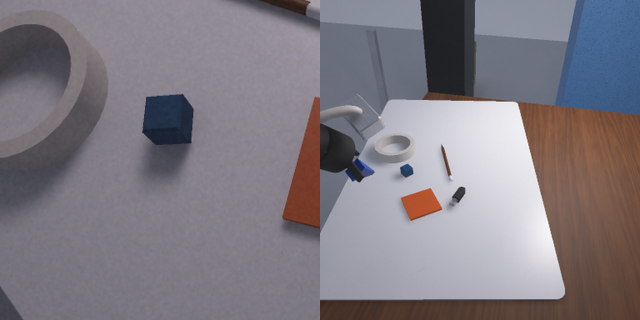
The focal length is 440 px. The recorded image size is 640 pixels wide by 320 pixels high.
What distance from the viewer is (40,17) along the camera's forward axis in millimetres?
280

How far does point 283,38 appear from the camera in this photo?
0.239m

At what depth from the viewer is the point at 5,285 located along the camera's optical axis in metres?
0.255

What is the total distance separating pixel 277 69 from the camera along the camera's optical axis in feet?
0.771

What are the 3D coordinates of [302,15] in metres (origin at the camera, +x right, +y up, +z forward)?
(0.081, 0.082, 0.240)

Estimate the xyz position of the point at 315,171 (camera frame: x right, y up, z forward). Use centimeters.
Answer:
(7.5, -0.6, 20.3)

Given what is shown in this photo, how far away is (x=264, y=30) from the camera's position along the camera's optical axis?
9.69 inches

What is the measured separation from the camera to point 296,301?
0.631 feet

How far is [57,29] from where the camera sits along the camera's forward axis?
27.1 centimetres

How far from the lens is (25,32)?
0.953 feet

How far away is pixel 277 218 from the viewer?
20.8 centimetres
